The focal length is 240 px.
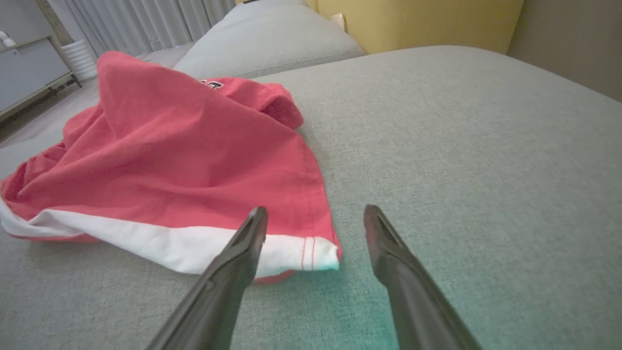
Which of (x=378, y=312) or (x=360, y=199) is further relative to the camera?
(x=360, y=199)

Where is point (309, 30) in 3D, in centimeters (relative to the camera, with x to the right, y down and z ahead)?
(-0.6, -48.4, 69.7)

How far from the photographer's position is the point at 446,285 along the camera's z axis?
126mm

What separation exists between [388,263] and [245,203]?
108mm

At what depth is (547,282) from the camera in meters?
0.120

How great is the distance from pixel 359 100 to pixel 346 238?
0.173m

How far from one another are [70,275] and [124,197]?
0.064m

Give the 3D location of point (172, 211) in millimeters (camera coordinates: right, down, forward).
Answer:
(-95, 11, 163)

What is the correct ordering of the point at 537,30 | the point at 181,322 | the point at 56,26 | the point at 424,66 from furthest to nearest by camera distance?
the point at 56,26 > the point at 537,30 > the point at 424,66 > the point at 181,322

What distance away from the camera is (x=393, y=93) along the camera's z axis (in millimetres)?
264

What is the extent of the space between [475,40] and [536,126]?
0.471 meters

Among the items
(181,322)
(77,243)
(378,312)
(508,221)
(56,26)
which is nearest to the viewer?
(181,322)

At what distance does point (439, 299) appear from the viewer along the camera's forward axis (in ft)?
0.211

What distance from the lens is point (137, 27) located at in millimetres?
2983

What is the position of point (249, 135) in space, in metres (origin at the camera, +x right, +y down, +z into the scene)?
(-0.044, -0.042, 0.171)

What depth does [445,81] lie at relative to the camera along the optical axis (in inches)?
10.80

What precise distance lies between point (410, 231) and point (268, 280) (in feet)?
0.297

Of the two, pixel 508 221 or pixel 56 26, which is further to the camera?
pixel 56 26

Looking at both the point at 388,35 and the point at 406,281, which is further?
the point at 388,35

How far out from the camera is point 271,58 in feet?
1.910

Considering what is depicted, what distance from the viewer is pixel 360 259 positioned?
0.140m

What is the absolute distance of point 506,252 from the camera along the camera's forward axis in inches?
5.22

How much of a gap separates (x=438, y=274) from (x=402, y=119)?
150 mm
